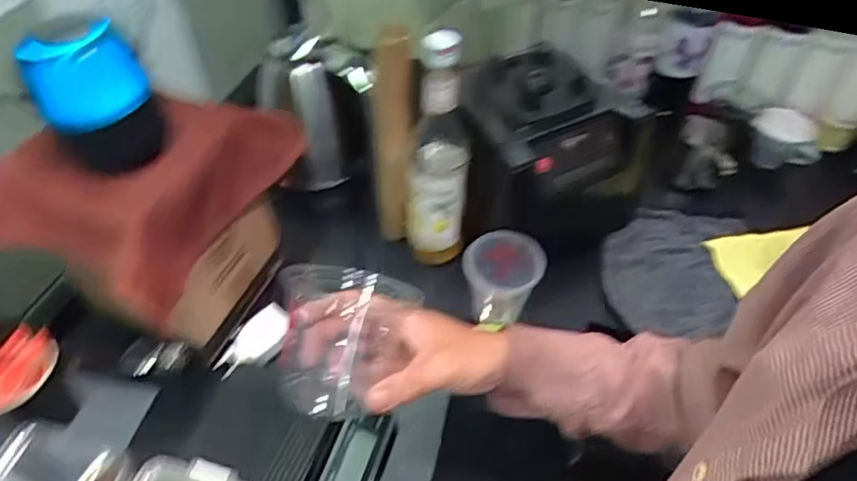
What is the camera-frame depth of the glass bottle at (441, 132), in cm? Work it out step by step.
Edges: (450, 28), (431, 265)
Actual size across the line of sight ≈ 28.1 cm
Size in the image = √((450 - 431)² + (265 - 28)²) = 238 px
Focal length ≈ 580 px
Depth = focal length · actual size / size in the image = 580 · 28.1 / 238 = 68.5 cm
